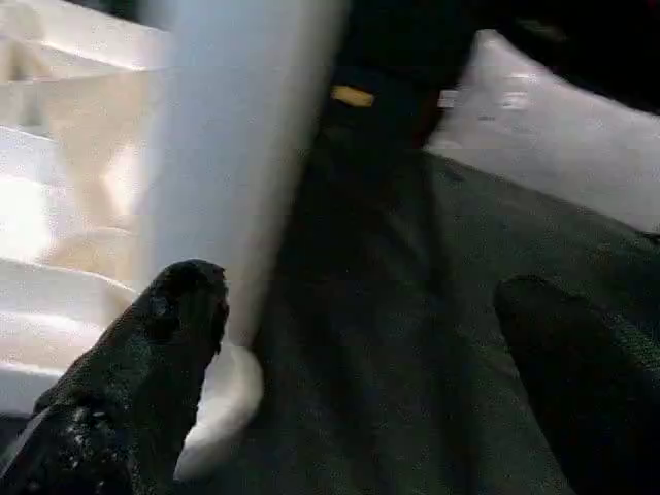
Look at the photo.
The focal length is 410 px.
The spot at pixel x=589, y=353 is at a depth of 7.0 cm.
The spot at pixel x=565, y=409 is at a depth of 7.3 cm.
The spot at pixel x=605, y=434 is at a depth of 6.6 cm.
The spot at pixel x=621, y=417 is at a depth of 6.4 cm.
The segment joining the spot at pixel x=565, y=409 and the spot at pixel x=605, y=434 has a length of 0.8 cm.
